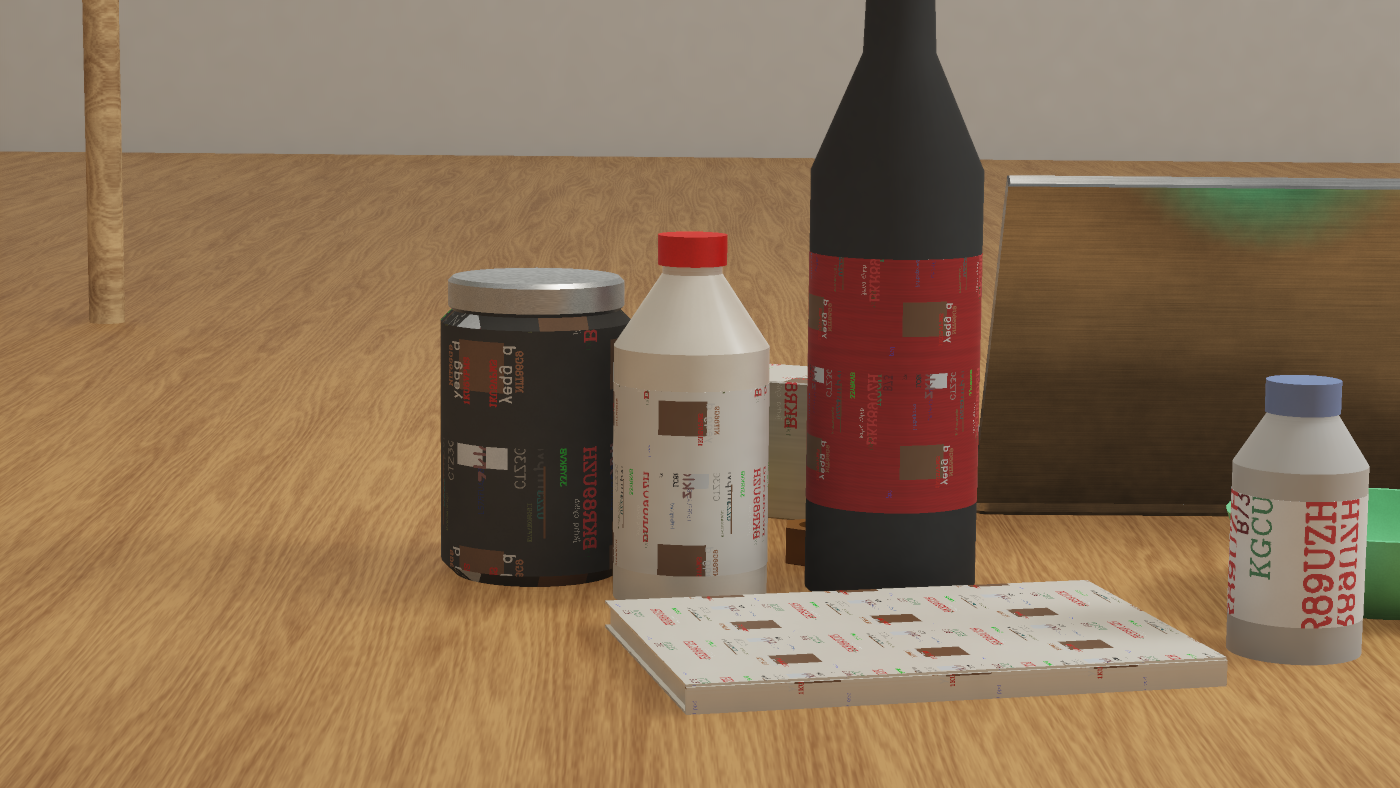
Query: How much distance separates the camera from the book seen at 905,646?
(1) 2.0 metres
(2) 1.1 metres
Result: 2
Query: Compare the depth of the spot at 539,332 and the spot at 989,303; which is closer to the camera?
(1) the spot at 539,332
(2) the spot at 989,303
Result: 1
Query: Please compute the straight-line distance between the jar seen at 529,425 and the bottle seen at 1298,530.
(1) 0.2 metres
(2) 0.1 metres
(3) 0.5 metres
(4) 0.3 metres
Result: 4
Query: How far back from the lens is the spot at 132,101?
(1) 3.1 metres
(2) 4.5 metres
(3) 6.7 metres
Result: 2
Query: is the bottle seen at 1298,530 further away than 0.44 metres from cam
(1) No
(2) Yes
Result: 2
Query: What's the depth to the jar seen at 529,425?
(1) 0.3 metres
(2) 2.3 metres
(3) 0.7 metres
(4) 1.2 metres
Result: 4
